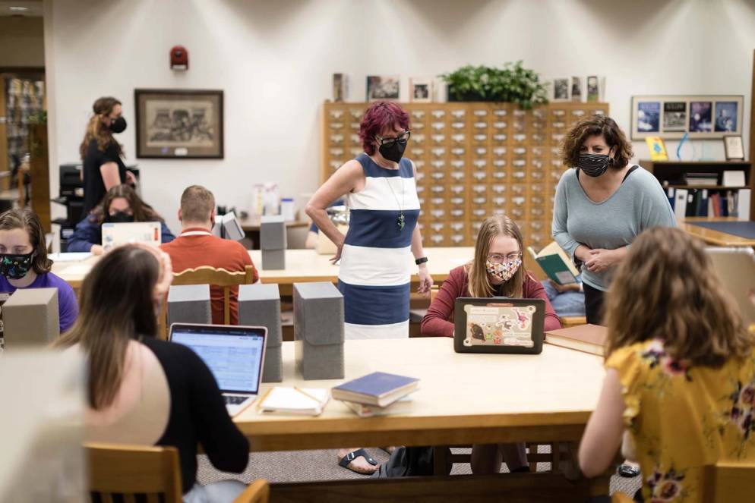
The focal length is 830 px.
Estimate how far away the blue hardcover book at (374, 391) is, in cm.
224.2
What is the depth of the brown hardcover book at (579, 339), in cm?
288.1
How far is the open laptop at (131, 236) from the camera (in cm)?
468.4
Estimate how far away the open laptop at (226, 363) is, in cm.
236.1
